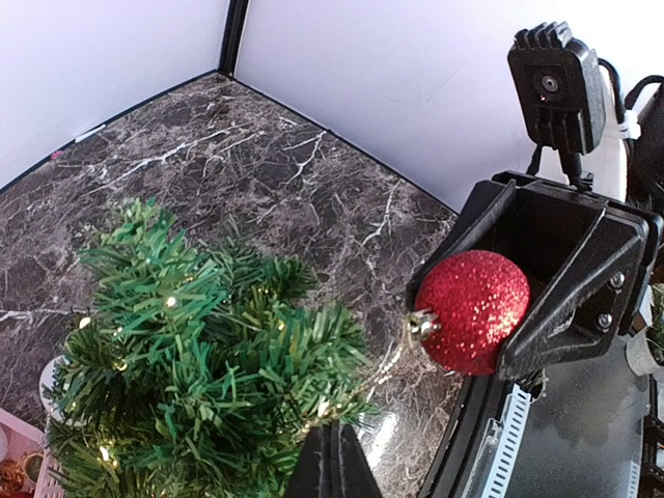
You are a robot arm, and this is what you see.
camera to the point @ x=475, y=311 distance pls
Reply in plain English.
Answer: The image puts the point @ x=475, y=311 at a depth of 11.1 cm.
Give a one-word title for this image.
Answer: Decorating
Please compute the straight-line distance between the point @ x=475, y=311 and the spot at x=437, y=203. Reply in plain English.
Answer: The real-world distance between the point @ x=475, y=311 and the spot at x=437, y=203 is approximately 56.5 cm.
What's the z-distance of the spot at x=142, y=304 from the camera? Reply in plain English.
Answer: The distance between the lens and the spot at x=142, y=304 is 10.6 cm.
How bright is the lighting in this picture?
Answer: The scene is brightly lit, with the white walls looking almost washed out in places.
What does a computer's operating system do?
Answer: It manages the computer's hardware and lets other programs run on it.
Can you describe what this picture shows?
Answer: A black robotic gripper holds a shiny red bauble beside a small artificial Christmas tree with little lights, on a dark marble-patterned surface.
